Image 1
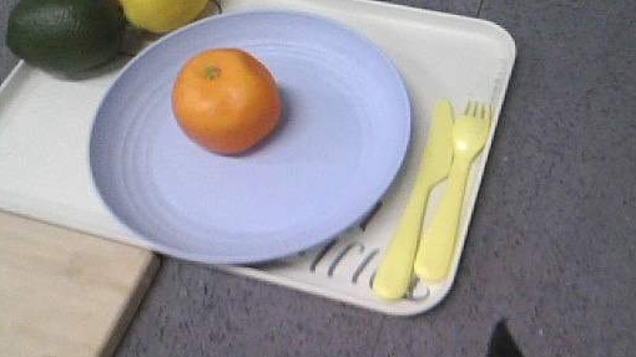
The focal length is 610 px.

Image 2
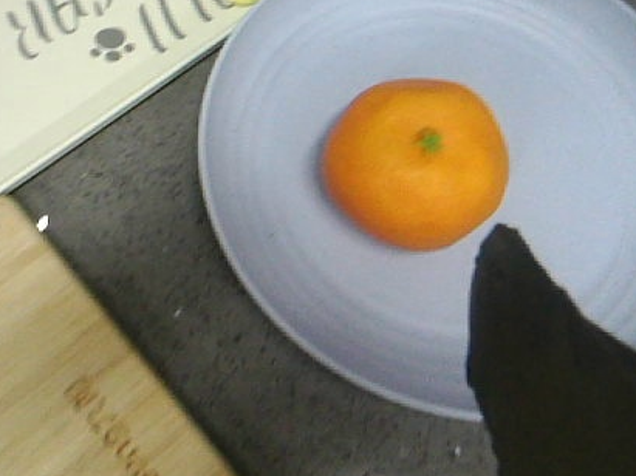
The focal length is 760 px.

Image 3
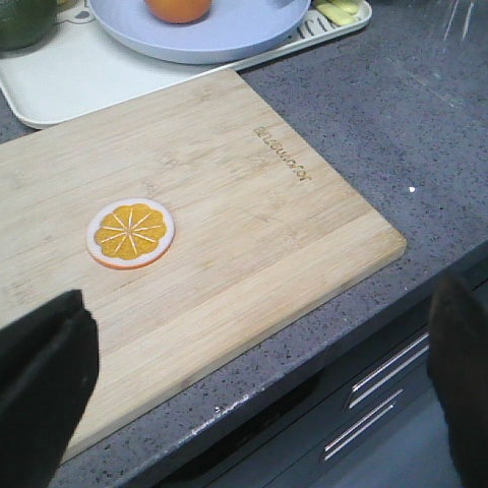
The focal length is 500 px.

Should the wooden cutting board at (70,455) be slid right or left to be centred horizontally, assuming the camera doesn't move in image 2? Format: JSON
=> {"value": "right"}
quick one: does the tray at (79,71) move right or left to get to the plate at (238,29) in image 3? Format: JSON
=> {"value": "right"}
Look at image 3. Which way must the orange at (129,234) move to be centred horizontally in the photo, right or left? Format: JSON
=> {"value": "right"}
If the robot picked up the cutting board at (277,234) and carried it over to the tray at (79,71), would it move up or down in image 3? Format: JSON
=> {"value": "up"}
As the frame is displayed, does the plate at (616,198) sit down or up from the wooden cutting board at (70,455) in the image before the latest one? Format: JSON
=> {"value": "up"}
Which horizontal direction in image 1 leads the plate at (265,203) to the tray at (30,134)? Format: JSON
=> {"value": "left"}
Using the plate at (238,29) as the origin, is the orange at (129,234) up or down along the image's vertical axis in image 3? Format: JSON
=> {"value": "down"}
